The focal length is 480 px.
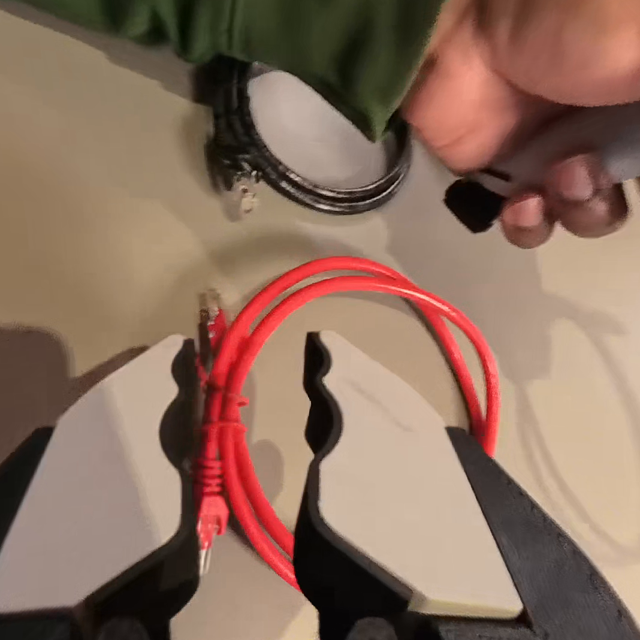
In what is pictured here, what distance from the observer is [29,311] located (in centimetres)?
16.2

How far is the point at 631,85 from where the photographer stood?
16.4 centimetres

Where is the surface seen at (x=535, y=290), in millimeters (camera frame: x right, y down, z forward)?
(121, -13, 305)

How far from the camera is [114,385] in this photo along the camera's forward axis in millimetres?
99

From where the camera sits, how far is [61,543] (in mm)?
63

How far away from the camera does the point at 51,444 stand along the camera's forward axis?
81 millimetres

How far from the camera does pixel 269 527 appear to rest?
158 mm

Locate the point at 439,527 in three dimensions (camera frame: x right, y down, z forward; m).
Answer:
(0.018, 0.032, 0.073)

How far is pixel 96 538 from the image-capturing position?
0.212 ft

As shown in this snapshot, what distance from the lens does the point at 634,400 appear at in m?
0.311
